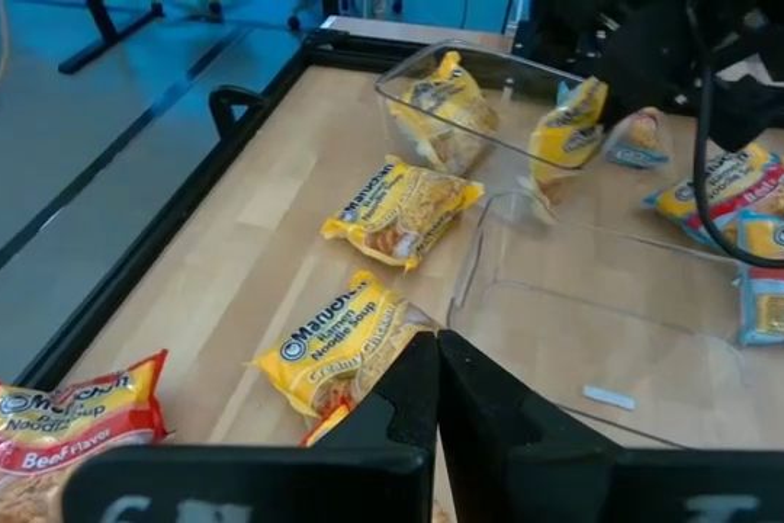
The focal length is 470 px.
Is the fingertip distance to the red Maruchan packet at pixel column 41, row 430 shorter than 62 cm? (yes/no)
yes
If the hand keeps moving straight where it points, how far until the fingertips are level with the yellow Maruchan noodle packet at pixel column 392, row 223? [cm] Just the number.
34.8
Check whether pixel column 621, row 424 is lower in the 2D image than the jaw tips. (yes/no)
yes
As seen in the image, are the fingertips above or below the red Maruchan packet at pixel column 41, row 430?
above
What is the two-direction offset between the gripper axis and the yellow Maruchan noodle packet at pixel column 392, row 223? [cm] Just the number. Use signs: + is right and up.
(-0.8, -6.1)
